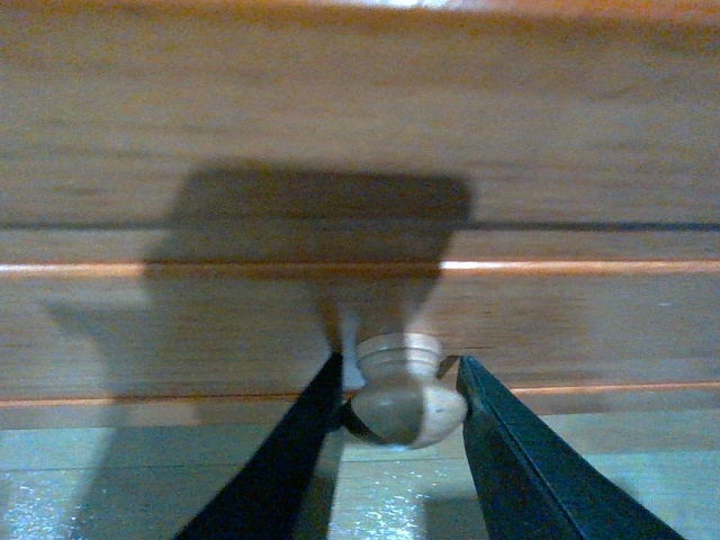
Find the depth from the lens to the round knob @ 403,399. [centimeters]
8.1
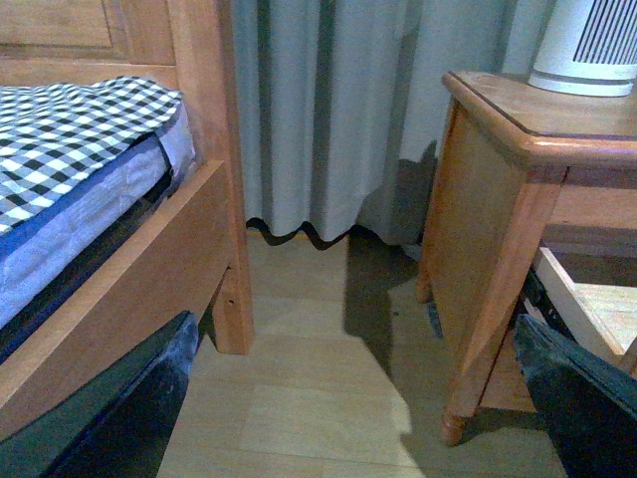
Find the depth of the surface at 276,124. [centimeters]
88.2
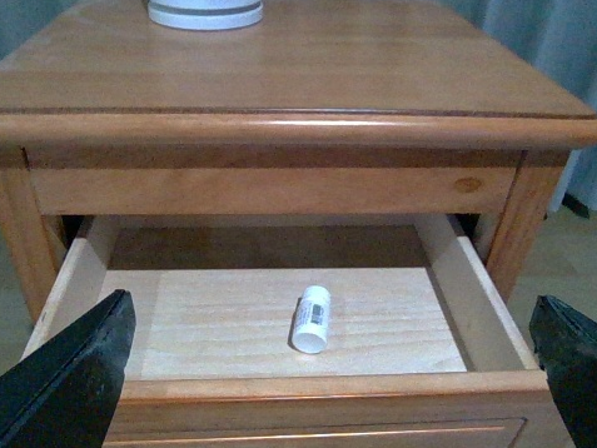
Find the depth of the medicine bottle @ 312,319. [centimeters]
43.6
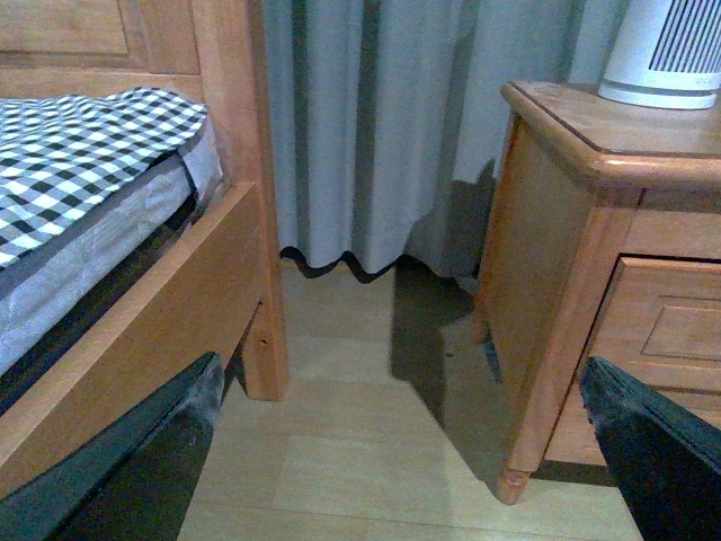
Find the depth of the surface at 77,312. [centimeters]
29.7
